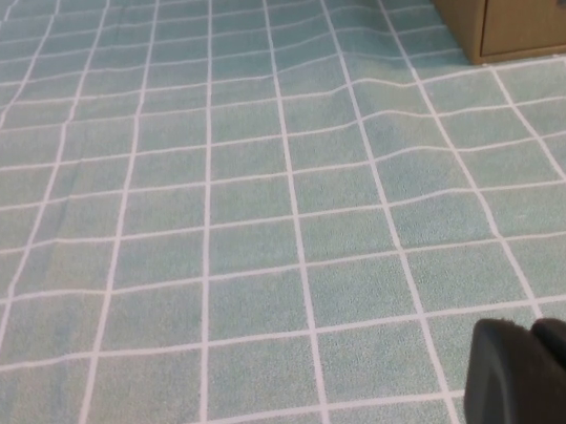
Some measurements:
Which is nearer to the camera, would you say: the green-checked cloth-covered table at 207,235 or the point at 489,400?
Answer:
The point at 489,400
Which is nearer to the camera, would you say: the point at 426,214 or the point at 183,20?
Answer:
The point at 426,214
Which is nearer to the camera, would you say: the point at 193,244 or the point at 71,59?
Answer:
The point at 193,244
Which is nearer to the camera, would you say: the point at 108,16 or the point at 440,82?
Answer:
The point at 440,82
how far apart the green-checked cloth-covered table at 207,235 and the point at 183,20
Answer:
Approximately 10.4 inches
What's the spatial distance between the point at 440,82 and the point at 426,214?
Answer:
Approximately 5.1 inches
